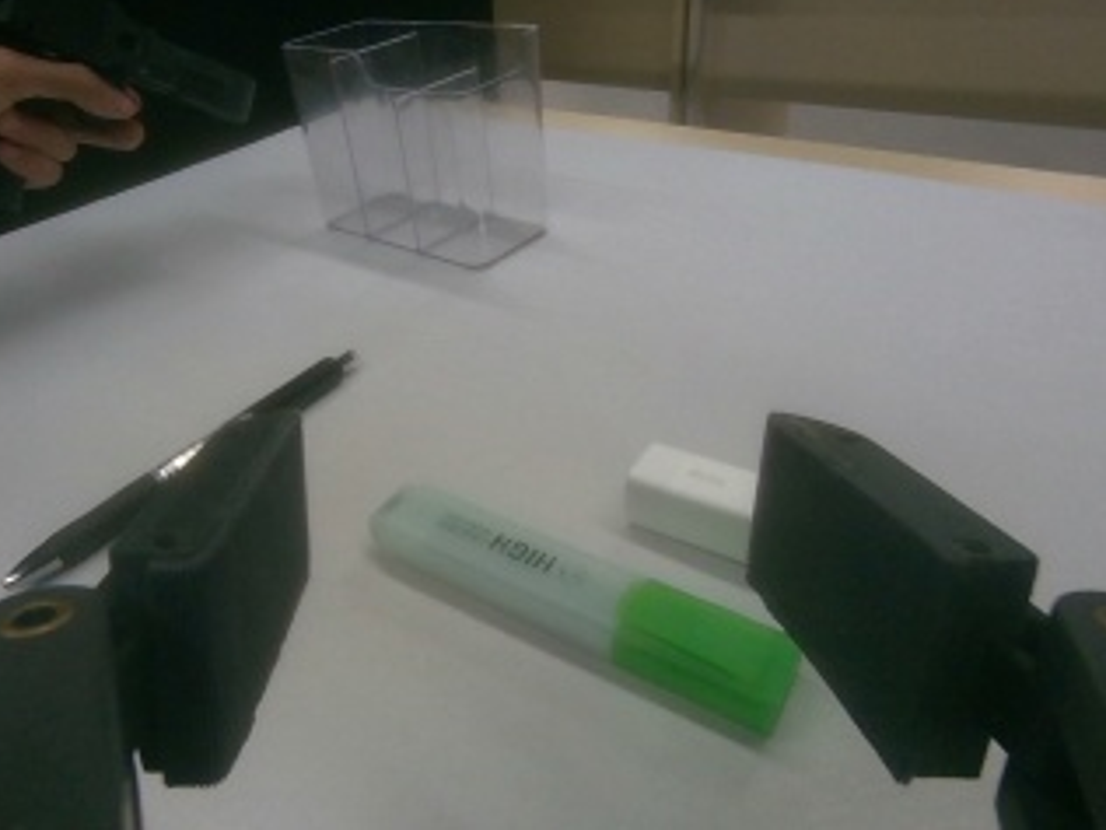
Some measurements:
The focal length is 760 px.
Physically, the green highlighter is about 12 cm in length.
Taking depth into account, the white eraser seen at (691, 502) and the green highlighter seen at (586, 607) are 4 cm apart.
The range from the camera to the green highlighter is 19 cm.
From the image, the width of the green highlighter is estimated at 2 cm.
